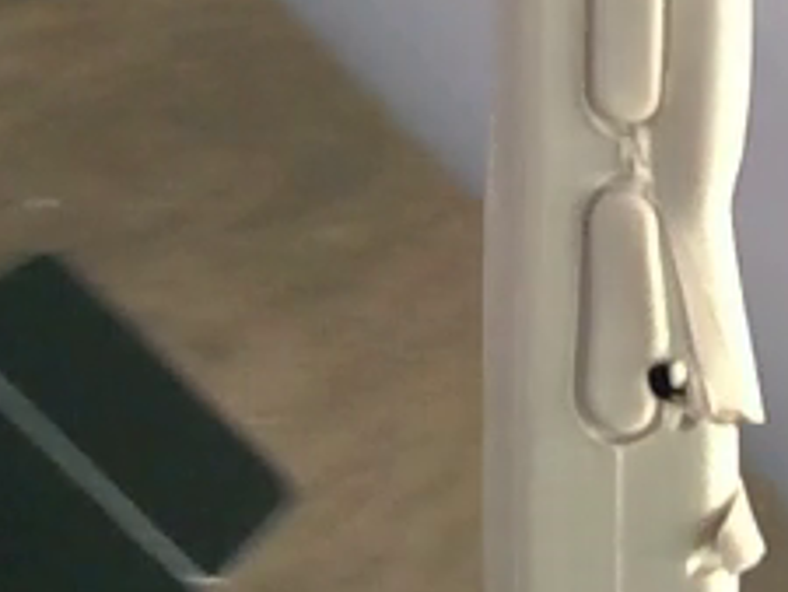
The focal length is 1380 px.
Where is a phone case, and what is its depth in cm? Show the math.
Location: (618, 373)
Edge pixels: (488, 199), (730, 199)
Span in the image = 730 - 488 = 242 px
Real span: about 1.2 cm
Depth = focal length * real span / span in the image = 1380 * 1.2 / 242 = 6.8 cm
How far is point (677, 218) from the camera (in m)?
0.066
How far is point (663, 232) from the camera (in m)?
0.066
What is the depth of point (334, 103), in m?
0.790
